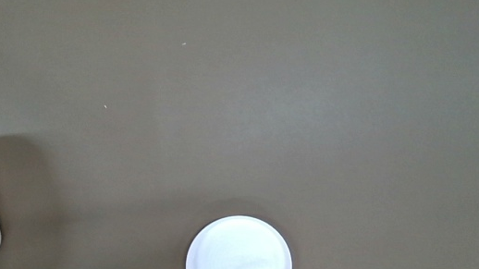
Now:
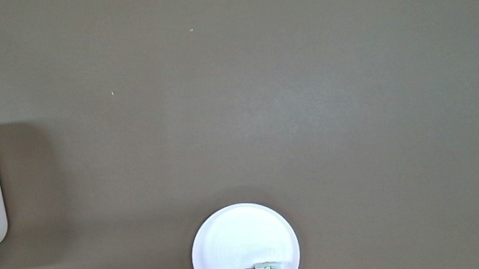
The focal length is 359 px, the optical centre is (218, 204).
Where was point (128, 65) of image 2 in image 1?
[120, 78]
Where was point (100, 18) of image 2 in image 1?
[92, 32]
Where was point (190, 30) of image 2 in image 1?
[183, 43]
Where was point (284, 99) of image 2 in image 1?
[276, 112]
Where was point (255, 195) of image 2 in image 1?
[248, 207]
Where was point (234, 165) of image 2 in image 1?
[227, 177]
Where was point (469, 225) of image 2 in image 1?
[458, 235]
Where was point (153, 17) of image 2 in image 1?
[145, 30]
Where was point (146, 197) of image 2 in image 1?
[140, 209]
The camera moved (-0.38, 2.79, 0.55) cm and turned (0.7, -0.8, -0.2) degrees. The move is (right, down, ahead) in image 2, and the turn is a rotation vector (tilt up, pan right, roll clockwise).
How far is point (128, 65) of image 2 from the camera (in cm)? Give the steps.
Match in image 1: (120, 78)
Lens distortion: small
Without the rotation = (120, 78) rotated by (-0.7, 0.8, 0.2) degrees = (126, 83)
Disparity in y = 83 - 65 = 18 px
Pixels from centre = 83 - 204 = -121 px
Depth = (focal length × move down - pixels from centre × move ahead) / disparity = (359 × 2.79 - (-121) × 0.55) / 18 = (1001.61 - (-66.55)) / 18 = 1068.16 / 18 = 59.3 cm
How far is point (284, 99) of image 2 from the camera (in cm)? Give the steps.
Match in image 1: (276, 112)
Lens distortion: small
Without the rotation = (276, 112) rotated by (-0.7, 0.8, 0.2) degrees = (281, 117)
Disparity in y = 117 - 99 = 18 px
Pixels from centre = 117 - 204 = -87 px
Depth = (focal length × move down - pixels from centre × move ahead) / disparity = (359 × 2.79 - (-87) × 0.55) / 18 = (1001.61 - (-47.85)) / 18 = 1049.46 / 18 = 58.3 cm
